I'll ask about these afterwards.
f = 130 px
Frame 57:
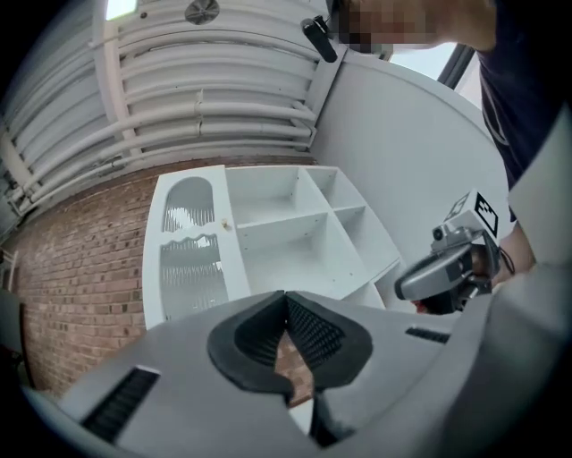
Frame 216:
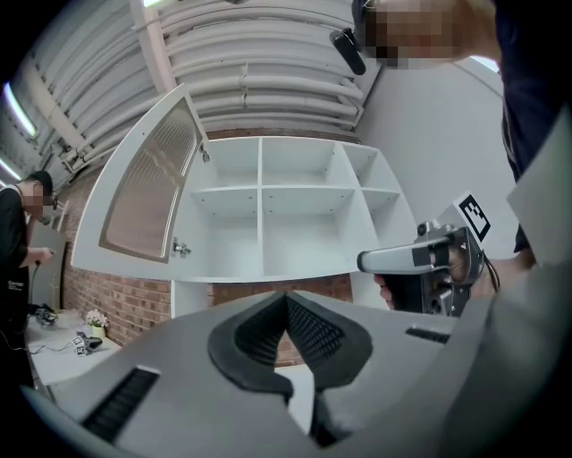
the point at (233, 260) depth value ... 60.1 cm
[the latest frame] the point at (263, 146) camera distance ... 63.5 cm
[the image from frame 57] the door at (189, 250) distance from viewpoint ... 33.9 cm
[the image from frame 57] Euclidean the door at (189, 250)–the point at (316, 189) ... 57.9 cm
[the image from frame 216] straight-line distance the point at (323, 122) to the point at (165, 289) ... 186.4 cm
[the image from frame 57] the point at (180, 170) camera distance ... 89.5 cm
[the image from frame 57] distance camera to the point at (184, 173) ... 46.8 cm
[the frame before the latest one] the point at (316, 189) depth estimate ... 63.3 cm
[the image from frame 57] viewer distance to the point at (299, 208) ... 79.1 cm
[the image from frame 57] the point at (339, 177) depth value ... 81.8 cm
